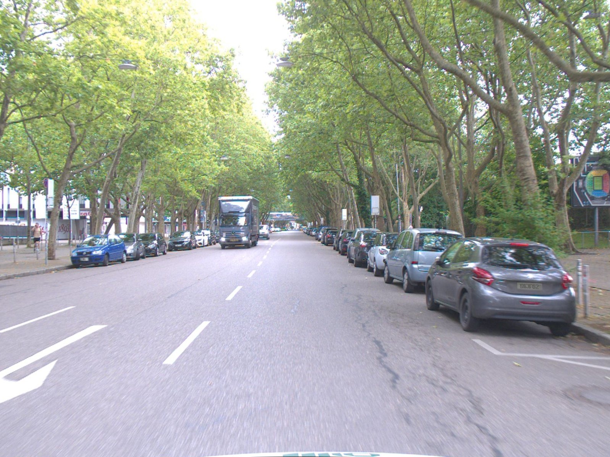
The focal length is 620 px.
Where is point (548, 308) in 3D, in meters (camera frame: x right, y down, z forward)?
(3.69, 1.16, 9.36)

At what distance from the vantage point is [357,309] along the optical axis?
11688 mm

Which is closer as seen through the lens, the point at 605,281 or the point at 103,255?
the point at 605,281

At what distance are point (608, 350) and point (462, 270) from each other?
94.6 inches

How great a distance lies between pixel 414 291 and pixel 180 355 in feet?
31.0

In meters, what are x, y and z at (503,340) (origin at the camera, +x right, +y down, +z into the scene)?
(2.92, 1.57, 9.09)

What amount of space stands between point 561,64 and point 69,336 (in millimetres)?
9293

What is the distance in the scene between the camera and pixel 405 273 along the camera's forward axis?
16.2 meters

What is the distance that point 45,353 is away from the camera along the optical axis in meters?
7.27

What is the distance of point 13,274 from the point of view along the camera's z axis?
2300cm

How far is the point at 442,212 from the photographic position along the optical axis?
74592 millimetres

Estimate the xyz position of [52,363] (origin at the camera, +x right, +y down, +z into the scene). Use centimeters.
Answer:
(-281, 143, 683)

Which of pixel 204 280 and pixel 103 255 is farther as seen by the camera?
pixel 103 255

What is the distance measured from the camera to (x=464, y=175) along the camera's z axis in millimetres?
46903

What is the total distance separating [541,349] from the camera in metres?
8.47

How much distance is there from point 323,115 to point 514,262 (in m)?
22.0

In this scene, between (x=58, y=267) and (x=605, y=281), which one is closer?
(x=605, y=281)

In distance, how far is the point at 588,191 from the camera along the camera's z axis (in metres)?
35.1

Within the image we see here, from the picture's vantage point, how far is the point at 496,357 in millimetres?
7749

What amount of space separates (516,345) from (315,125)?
1186 inches

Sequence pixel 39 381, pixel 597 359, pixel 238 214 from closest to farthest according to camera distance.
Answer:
pixel 39 381
pixel 597 359
pixel 238 214

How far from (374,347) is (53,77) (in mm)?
18351

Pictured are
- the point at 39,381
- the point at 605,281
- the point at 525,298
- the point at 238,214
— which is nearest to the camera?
the point at 39,381
